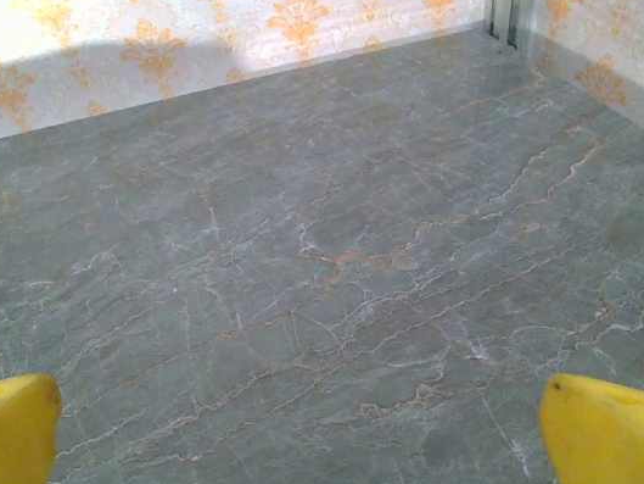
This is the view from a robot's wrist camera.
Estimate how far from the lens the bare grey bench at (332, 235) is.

10.3 inches.

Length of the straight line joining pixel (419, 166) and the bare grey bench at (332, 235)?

3.2 inches.

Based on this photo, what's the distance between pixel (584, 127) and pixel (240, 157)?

9.0 inches.

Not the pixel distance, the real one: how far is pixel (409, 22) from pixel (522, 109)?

7.7 inches.

